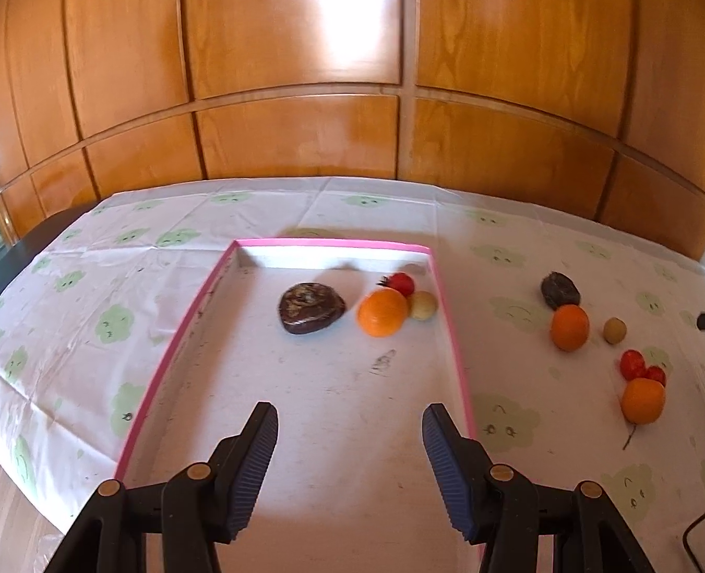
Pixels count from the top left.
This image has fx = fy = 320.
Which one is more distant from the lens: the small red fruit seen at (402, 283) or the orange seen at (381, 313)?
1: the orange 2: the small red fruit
2: the small red fruit
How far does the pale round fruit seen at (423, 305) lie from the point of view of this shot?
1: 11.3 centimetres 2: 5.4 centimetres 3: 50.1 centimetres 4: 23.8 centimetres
4: 23.8 centimetres
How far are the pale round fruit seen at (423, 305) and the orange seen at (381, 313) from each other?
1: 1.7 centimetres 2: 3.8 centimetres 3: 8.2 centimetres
2: 3.8 centimetres
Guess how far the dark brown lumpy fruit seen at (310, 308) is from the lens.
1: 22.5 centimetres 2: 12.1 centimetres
1: 22.5 centimetres
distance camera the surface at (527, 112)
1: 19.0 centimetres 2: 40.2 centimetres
2: 40.2 centimetres
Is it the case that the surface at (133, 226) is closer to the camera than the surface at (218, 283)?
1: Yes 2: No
2: No
